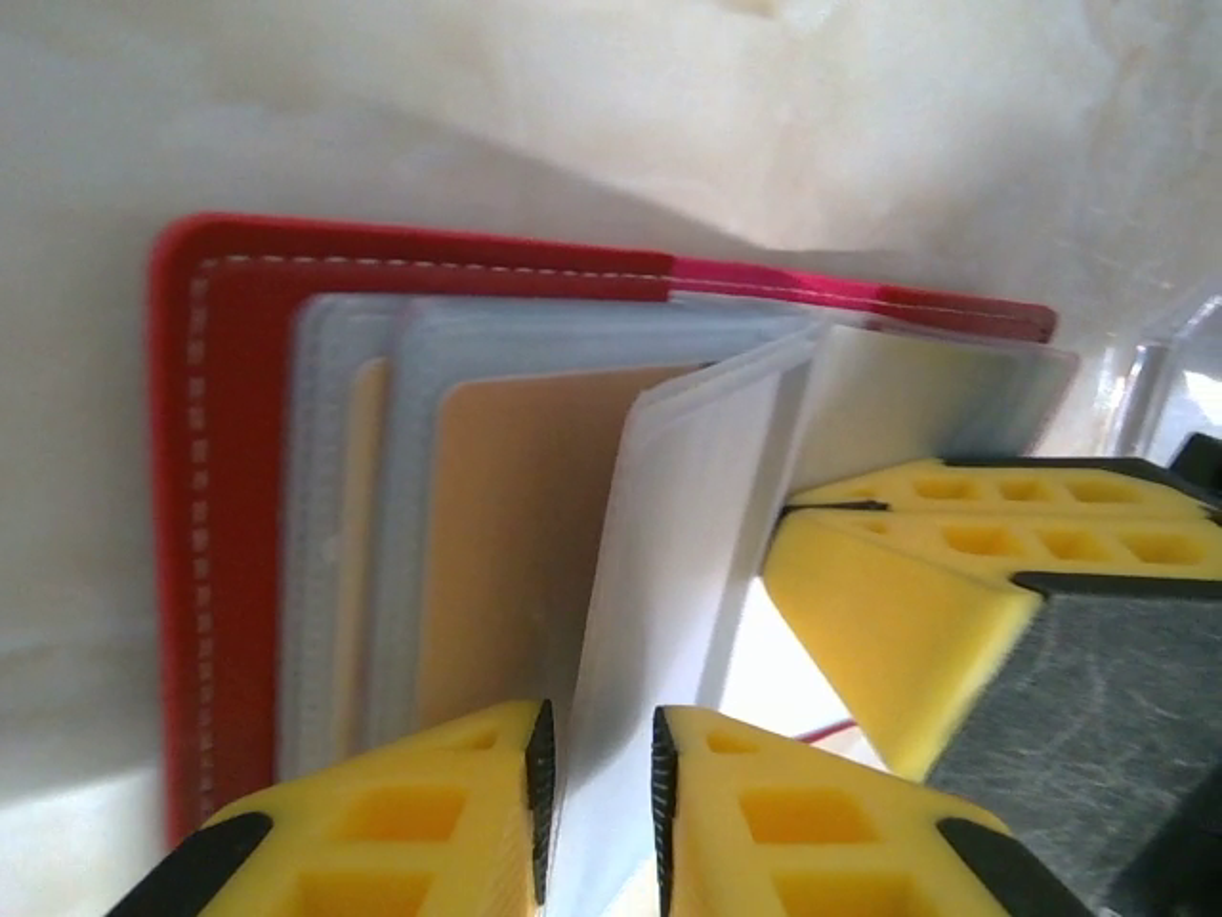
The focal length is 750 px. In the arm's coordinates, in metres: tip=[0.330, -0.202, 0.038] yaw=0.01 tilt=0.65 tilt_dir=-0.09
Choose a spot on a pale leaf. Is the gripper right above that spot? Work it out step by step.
Pale leaf: at (669, 554)
Going straight down, the gripper lands at: (587, 720)
Offset right in the picture ~ 0.016 m
Offset up in the picture ~ 0.017 m
Picture right, in the arm's axes = (cos(yaw), sin(yaw)) = (cos(0.01), sin(0.01)) = (1.000, 0.010)
Picture up, in the arm's axes = (-sin(yaw), cos(yaw)) = (-0.010, 1.000)
Move = offset right * picture right + offset up * picture up = 0.016 * (1.000, 0.010) + 0.017 * (-0.010, 1.000) = (0.016, 0.017) m
New position = tip + move = (0.330, -0.202) + (0.016, 0.017) = (0.346, -0.185) m
Distance to move = sqrt(0.016**2 + 0.017**2) = 0.023 m
Lined up (within 0.02 m)? 0.023 >= 0.02, so no
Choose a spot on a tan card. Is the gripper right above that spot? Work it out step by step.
Tan card: at (518, 554)
Going straight down, the gripper lands at: (587, 720)
Offset right in the picture ~ -0.005 m
Offset up in the picture ~ 0.024 m
Picture right, in the arm's axes = (cos(yaw), sin(yaw)) = (cos(0.01), sin(0.01)) = (1.000, 0.010)
Picture up, in the arm's axes = (-sin(yaw), cos(yaw)) = (-0.010, 1.000)
Move = offset right * picture right + offset up * picture up = -0.005 * (1.000, 0.010) + 0.024 * (-0.010, 1.000) = (-0.005, 0.024) m
New position = tip + move = (0.330, -0.202) + (-0.005, 0.024) = (0.325, -0.178) m
Distance to move = sqrt((-0.005)**2 + 0.024**2) = 0.025 m
Lined up (within 0.02 m)? 0.025 >= 0.02, so no
